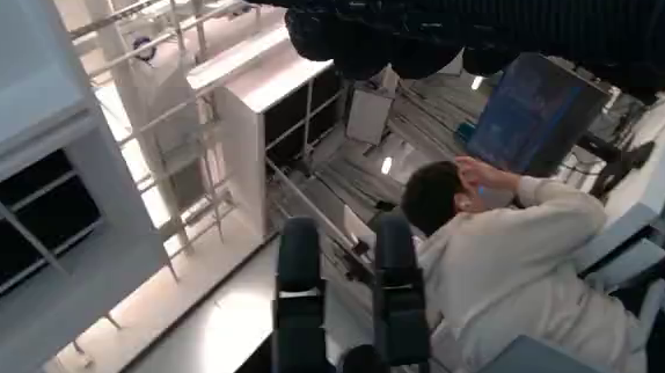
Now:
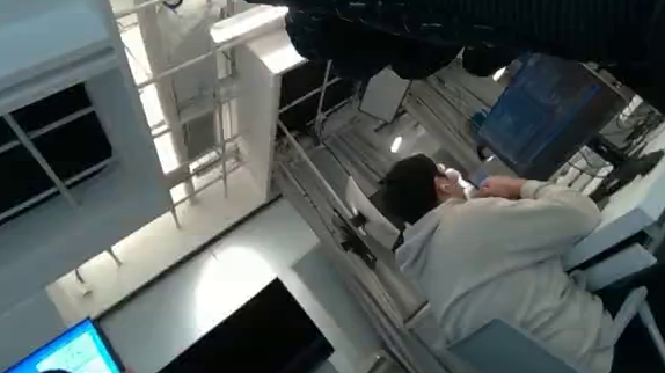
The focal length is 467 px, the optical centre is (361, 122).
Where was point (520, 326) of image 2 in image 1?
[545, 338]
